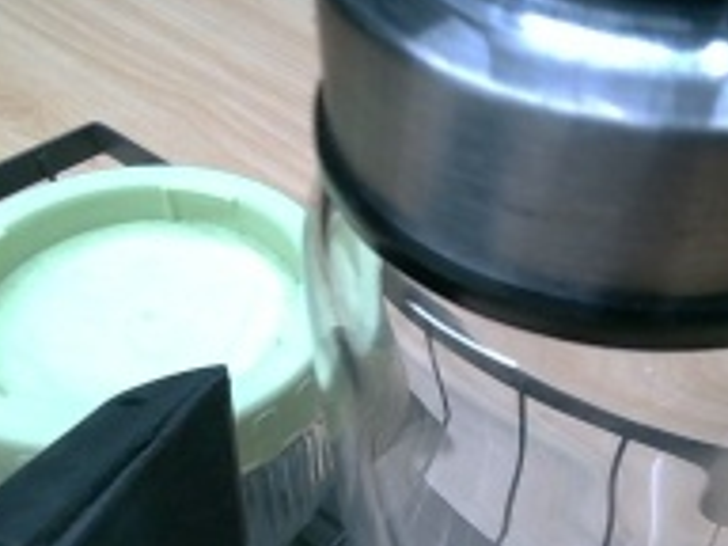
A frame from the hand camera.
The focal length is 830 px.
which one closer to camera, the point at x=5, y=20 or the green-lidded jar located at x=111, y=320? The green-lidded jar located at x=111, y=320
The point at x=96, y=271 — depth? About 7.2 in
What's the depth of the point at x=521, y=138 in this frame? About 2.0 in
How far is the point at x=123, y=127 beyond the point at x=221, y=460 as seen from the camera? About 13.3 in
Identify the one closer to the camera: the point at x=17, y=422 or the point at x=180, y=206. The point at x=17, y=422
